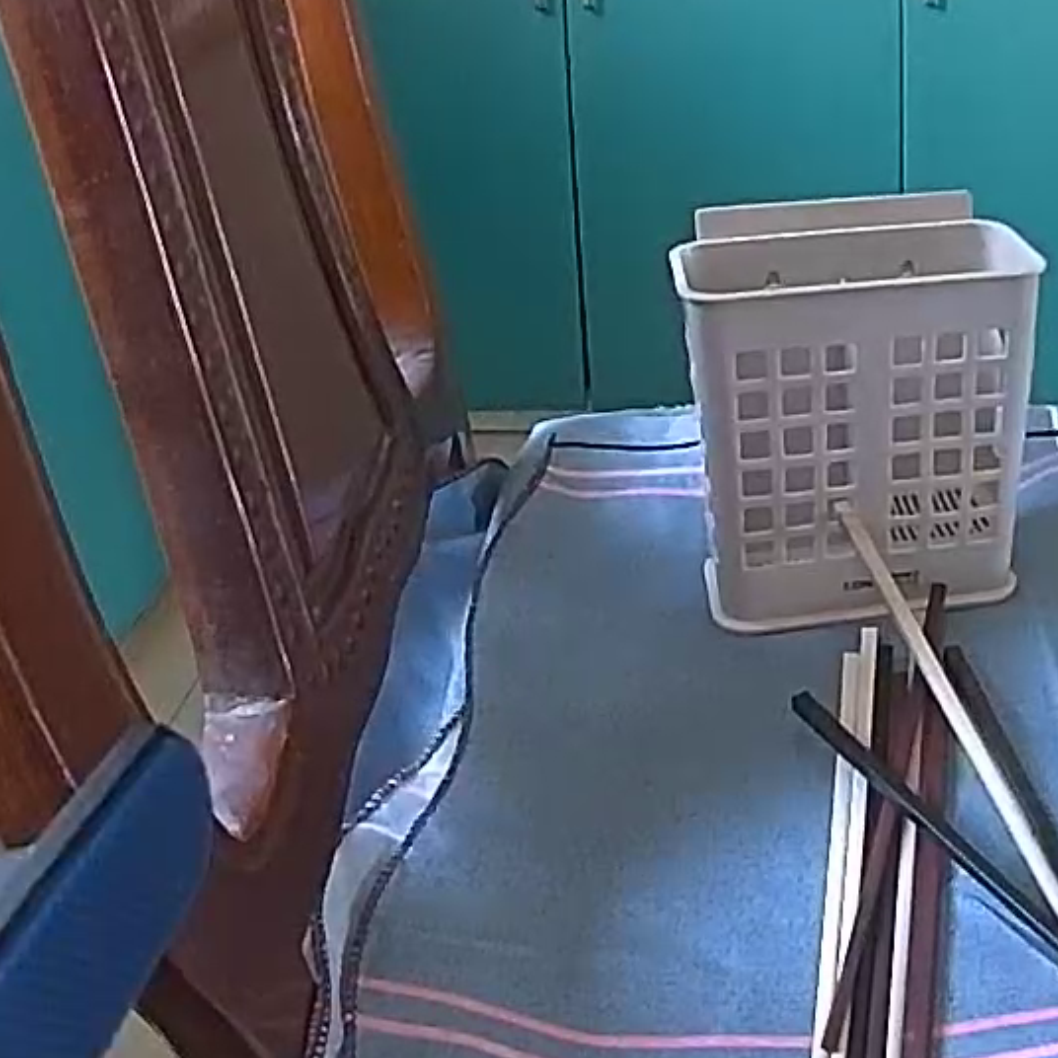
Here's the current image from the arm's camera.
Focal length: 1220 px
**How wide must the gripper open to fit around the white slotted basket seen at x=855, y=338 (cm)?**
~13.5 cm

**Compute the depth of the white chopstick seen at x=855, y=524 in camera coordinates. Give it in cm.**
~49.8 cm

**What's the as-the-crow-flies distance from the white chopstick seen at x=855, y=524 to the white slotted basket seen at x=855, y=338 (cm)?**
~8.2 cm

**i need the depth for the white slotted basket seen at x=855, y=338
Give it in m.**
~0.465 m

